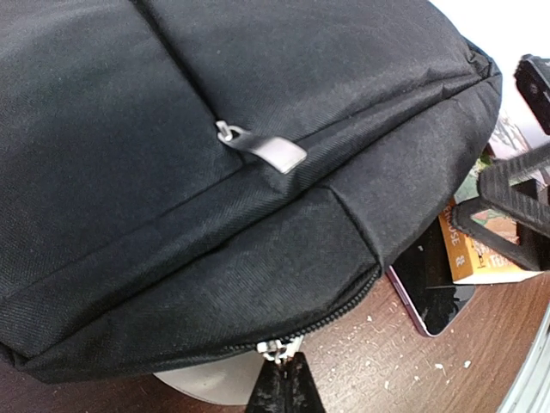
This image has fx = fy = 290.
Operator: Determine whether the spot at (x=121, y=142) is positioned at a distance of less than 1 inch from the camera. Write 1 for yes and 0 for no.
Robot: 0
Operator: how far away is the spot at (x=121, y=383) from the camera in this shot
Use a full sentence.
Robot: The distance from the camera to the spot at (x=121, y=383) is 4.7 inches.
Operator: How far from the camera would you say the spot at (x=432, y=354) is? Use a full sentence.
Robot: The camera's distance to the spot at (x=432, y=354) comes out to 6.7 inches.
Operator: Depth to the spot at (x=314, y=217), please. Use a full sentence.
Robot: In camera coordinates, the spot at (x=314, y=217) has a depth of 3.2 inches.
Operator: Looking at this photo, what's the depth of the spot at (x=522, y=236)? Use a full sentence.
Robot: From where the picture was taken, the spot at (x=522, y=236) is about 5.9 inches away.
